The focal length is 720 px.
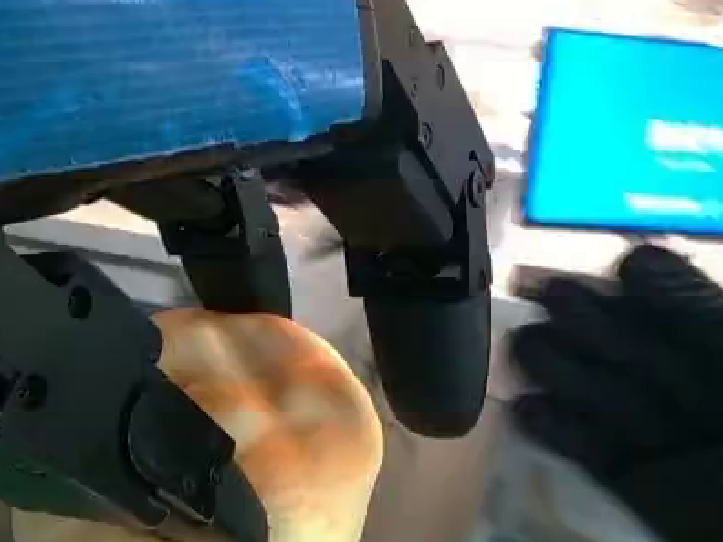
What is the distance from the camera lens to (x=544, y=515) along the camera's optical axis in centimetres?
113.5

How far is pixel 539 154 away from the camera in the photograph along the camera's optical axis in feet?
3.980

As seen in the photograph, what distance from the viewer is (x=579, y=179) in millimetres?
1225

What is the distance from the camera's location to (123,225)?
134.4 centimetres

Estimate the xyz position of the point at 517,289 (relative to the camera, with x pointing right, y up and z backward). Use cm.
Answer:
(25.7, -2.9, -118.3)

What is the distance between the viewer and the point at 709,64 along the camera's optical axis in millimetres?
1186

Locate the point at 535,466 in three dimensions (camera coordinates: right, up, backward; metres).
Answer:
(0.271, -0.303, -1.124)

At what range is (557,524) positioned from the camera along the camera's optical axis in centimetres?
112.7

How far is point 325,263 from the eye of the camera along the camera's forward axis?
1.769 m

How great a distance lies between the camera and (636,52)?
117.6 cm

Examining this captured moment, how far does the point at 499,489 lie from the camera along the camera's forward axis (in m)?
1.197

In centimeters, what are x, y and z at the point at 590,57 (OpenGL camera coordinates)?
(38.2, 35.7, -117.6)
